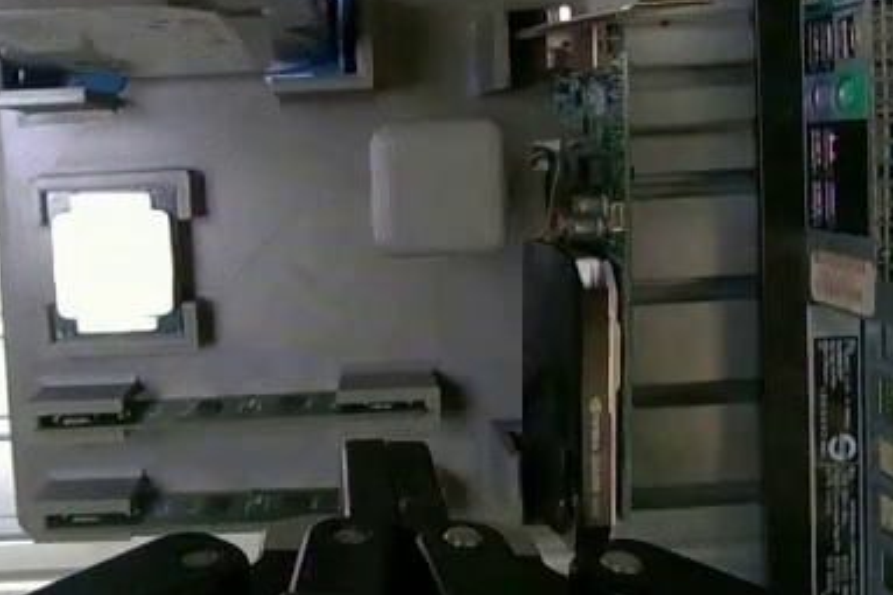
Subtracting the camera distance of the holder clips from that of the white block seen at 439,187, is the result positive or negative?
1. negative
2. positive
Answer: 1
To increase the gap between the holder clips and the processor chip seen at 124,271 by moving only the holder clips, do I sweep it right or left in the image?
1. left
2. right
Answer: 2
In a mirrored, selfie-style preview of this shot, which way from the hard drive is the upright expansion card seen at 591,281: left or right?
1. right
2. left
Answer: 2
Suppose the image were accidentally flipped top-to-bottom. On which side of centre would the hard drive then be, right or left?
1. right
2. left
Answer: 2
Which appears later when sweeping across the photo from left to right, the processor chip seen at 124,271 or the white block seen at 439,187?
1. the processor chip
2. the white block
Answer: 2
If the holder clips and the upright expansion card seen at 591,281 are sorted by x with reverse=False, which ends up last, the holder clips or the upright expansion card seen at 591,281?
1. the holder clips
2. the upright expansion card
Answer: 2
